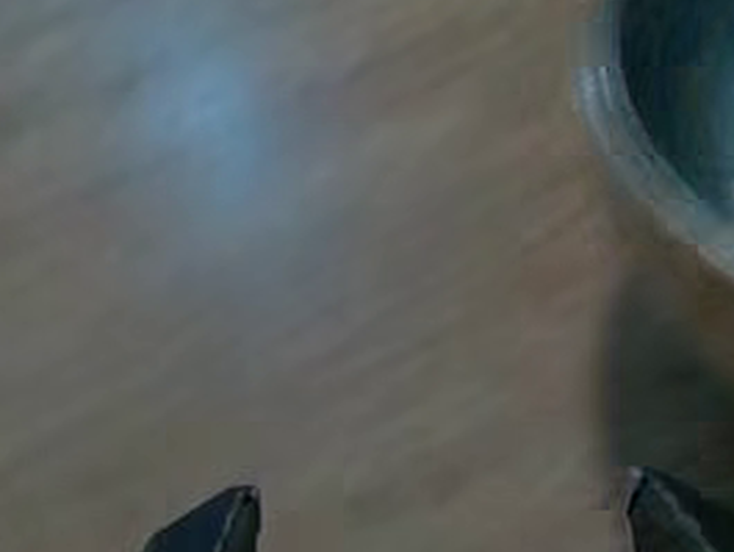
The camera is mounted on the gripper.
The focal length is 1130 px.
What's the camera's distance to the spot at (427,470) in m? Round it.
0.20 m
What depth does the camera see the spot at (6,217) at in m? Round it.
0.29 m
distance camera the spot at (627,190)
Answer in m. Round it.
0.16 m
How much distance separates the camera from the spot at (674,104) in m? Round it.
0.20 m
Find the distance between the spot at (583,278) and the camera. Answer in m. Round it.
0.23 m
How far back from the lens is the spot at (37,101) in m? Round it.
0.33 m
